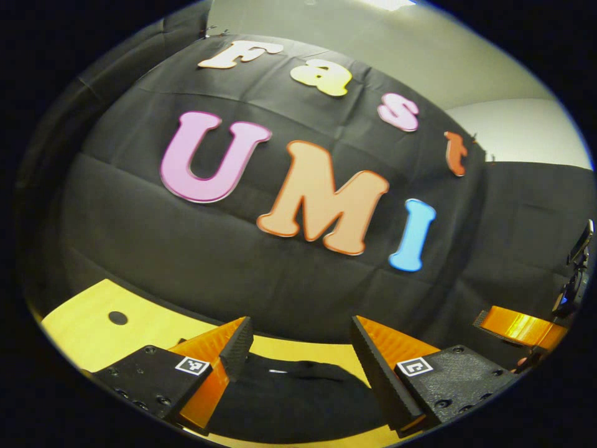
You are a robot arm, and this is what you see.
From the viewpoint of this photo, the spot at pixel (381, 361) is 6.5 cm away.
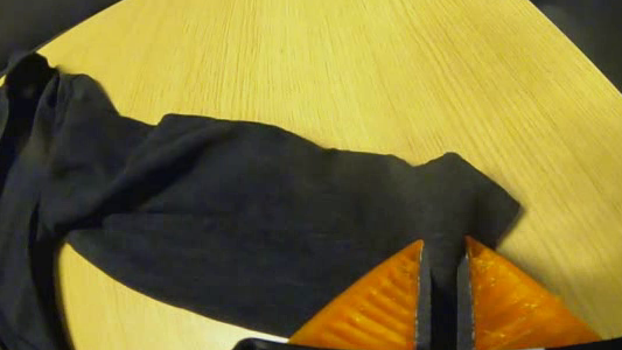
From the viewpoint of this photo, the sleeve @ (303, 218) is 18.8 cm away.
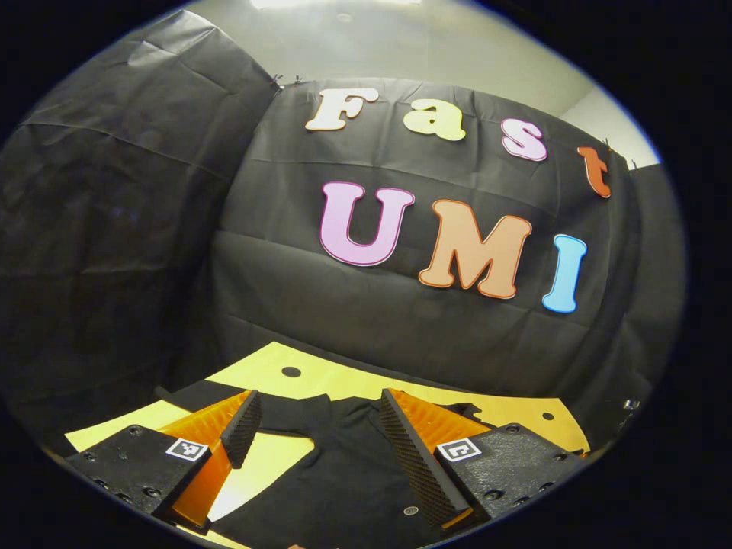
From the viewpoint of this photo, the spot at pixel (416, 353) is 75.3 cm away.
